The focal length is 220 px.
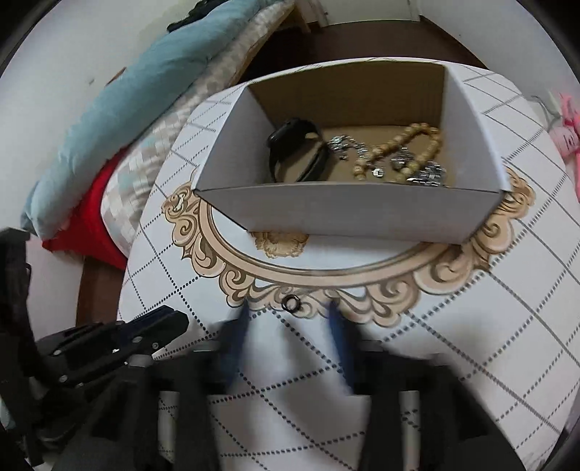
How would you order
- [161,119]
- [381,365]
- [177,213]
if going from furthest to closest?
[161,119] → [177,213] → [381,365]

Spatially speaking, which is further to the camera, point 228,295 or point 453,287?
point 228,295

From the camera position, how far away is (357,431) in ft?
0.352

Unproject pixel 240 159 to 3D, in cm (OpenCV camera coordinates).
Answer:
(-3.7, -6.9, 16.6)

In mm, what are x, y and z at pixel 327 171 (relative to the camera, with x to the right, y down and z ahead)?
(33, -62, 178)

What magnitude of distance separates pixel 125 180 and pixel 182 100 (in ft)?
0.718

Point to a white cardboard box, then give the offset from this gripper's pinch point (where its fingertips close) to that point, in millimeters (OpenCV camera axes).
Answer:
(348, 211), offset (32, -55, -11)

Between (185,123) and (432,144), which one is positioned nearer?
(432,144)

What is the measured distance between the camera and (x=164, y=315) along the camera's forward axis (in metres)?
0.145

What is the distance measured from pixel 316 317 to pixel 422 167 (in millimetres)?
138

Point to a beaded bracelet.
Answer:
[398,145]

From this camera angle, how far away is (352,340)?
3.35 inches

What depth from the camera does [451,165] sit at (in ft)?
0.433

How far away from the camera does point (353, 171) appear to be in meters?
0.163

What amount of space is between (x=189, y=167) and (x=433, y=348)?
12.60 inches

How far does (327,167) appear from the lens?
0.179 m

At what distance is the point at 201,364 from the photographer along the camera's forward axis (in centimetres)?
7.1

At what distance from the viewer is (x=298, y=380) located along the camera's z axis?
0.135 m

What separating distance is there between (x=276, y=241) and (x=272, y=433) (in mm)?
155

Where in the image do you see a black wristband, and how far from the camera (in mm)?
(293, 145), 188 mm
